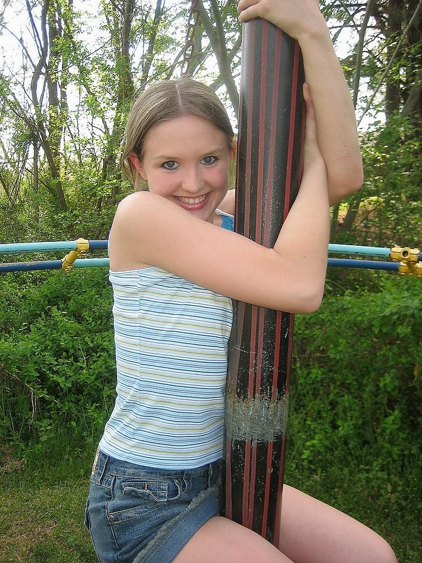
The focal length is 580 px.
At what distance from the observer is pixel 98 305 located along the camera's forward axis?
4797 mm

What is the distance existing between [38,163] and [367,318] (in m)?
5.61

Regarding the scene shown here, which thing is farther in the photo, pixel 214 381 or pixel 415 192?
pixel 415 192

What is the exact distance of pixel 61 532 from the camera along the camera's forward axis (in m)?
3.24

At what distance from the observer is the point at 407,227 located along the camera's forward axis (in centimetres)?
574

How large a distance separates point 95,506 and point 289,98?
105 cm

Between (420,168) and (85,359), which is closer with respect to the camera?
(85,359)

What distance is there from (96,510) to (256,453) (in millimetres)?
426

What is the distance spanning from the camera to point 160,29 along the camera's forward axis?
7160 millimetres

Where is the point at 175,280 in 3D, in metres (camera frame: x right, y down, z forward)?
(-0.09, 0.00, 1.44)

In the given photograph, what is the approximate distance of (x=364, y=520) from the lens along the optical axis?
3.31 metres

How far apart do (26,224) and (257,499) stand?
6.09 metres

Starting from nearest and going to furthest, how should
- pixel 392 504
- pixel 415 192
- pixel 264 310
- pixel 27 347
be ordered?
pixel 264 310, pixel 392 504, pixel 27 347, pixel 415 192

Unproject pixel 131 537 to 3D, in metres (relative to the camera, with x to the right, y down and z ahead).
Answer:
(-0.18, 0.60, 1.36)

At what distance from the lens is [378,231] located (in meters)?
5.92

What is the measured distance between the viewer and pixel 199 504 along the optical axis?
1.37 meters

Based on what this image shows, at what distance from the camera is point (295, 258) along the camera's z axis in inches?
49.4

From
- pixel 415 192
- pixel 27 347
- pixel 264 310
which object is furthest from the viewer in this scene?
pixel 415 192

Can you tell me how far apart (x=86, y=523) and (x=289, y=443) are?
2.58 metres

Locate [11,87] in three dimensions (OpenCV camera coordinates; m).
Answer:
(-2.55, -2.47, 7.46)

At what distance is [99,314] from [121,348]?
3.33m

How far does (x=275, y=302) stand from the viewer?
4.12 ft

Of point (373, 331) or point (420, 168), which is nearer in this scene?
point (373, 331)
